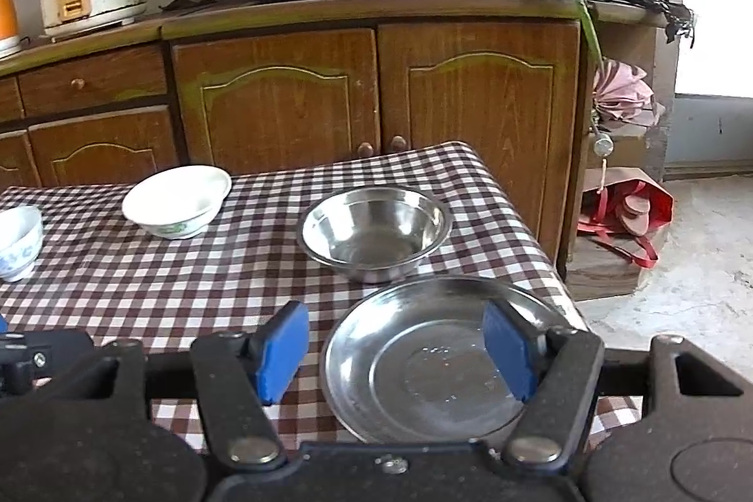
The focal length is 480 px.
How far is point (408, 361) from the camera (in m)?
0.399
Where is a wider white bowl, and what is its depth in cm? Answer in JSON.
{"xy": [177, 202], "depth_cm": 62.8}
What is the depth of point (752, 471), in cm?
4.2
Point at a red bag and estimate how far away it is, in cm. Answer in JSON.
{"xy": [627, 214], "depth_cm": 112.3}
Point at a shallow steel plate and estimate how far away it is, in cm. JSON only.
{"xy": [430, 371], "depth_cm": 38.6}
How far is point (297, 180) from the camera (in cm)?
72.3
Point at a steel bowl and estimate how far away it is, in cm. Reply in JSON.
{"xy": [373, 232], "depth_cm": 56.9}
